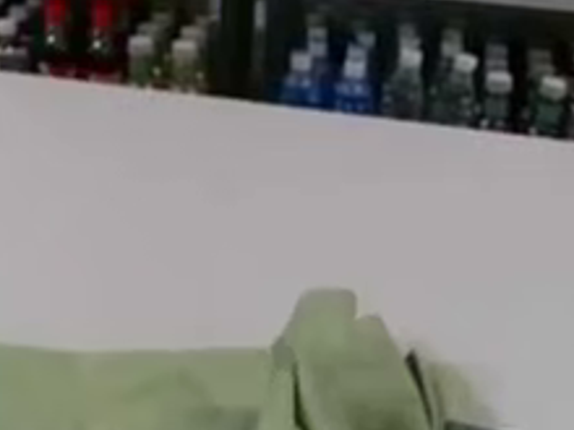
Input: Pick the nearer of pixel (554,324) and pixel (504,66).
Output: pixel (554,324)
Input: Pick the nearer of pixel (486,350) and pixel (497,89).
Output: pixel (486,350)
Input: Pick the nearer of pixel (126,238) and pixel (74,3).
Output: pixel (126,238)
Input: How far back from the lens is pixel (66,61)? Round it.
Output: 1.4 meters
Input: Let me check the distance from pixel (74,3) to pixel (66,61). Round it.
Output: 0.1 meters
